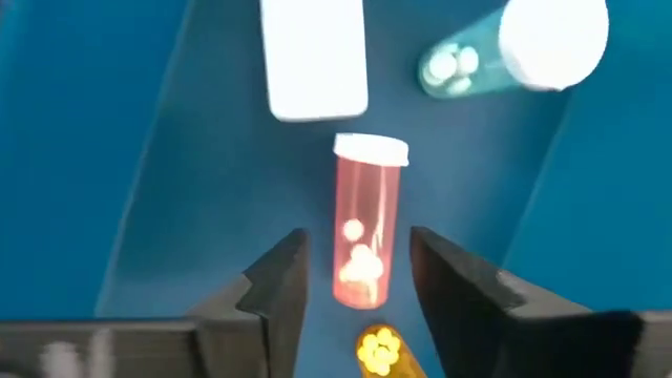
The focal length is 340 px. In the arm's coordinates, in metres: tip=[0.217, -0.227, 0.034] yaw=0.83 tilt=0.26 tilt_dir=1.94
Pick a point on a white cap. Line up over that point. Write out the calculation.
White cap: pixel (372, 149)
Where the gripper would land: (362, 235)
Error right in the image ≈ 0.003 m
Error up in the image ≈ 0.030 m
Image right, in the arm's axes = (cos(yaw), sin(yaw)) = (cos(0.83), sin(0.83)) = (0.675, 0.738)
Image up, in the arm's axes = (-sin(yaw), cos(yaw)) = (-0.738, 0.675)
Move = error right × image right + error up × image up = 0.003 × (0.675, 0.738) + 0.030 × (-0.738, 0.675) = (-0.020, 0.022) m
Goal = tip + move = (0.217, -0.227) + (-0.020, 0.022) = (0.197, -0.205) m
Distance to move = √((-0.020)² + 0.022²) = 0.030 m
Already lined up (within 0.02 m)? 0.030 ≥ 0.02, so no
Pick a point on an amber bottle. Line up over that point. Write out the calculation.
Amber bottle: pixel (382, 352)
Where the gripper would land: (362, 235)
Error right in the image ≈ 0.016 m
Error up in the image ≈ -0.062 m
Image right, in the arm's axes = (cos(yaw), sin(yaw)) = (cos(0.83), sin(0.83)) = (0.675, 0.738)
Image up, in the arm's axes = (-sin(yaw), cos(yaw)) = (-0.738, 0.675)
Move = error right × image right + error up × image up = 0.016 × (0.675, 0.738) + (-0.062) × (-0.738, 0.675) = (0.057, -0.030) m
Goal = tip + move = (0.217, -0.227) + (0.057, -0.030) = (0.274, -0.257) m
Distance to move = √(0.057² + (-0.030)²) = 0.064 m
Already lined up (within 0.02 m)? 0.064 ≥ 0.02, so no
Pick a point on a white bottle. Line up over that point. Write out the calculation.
White bottle: pixel (313, 58)
Where the gripper would land: (362, 235)
Error right in the image ≈ -0.016 m
Error up in the image ≈ 0.060 m
Image right, in the arm's axes = (cos(yaw), sin(yaw)) = (cos(0.83), sin(0.83)) = (0.675, 0.738)
Image up, in the arm's axes = (-sin(yaw), cos(yaw)) = (-0.738, 0.675)
Move = error right × image right + error up × image up = -0.016 × (0.675, 0.738) + 0.060 × (-0.738, 0.675) = (-0.055, 0.029) m
Goal = tip + move = (0.217, -0.227) + (-0.055, 0.029) = (0.162, -0.198) m
Distance to move = √((-0.055)² + 0.029²) = 0.062 m
Already lined up (within 0.02 m)? 0.062 ≥ 0.02, so no
